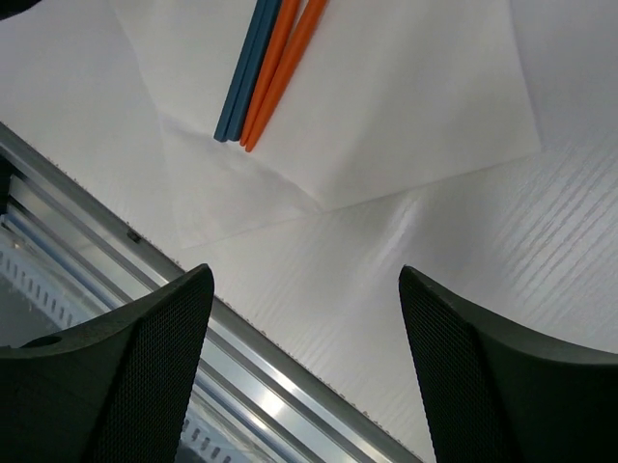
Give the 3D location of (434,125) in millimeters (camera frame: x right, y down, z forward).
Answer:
(59, -51, 181)

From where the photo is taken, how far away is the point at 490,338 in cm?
8.1

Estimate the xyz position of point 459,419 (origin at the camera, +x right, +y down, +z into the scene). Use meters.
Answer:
(0.036, 0.046, 0.091)

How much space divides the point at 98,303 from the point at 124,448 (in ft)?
0.908

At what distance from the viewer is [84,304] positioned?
1.078 ft

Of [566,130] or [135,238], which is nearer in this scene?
[566,130]

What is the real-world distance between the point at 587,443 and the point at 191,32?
250 millimetres

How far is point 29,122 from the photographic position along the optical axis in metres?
0.300

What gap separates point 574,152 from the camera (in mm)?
163

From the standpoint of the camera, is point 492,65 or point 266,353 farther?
point 266,353

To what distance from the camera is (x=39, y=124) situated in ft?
0.975

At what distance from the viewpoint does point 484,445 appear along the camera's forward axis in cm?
7.8

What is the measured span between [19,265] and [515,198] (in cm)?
41.4

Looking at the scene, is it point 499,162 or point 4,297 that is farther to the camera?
point 4,297

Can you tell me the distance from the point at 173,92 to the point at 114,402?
20.8 cm

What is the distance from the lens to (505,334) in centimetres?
8.4

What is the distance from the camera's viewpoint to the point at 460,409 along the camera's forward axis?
0.091 meters

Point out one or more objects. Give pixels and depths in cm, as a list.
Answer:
- metal rail [242, 353]: 26.8 cm
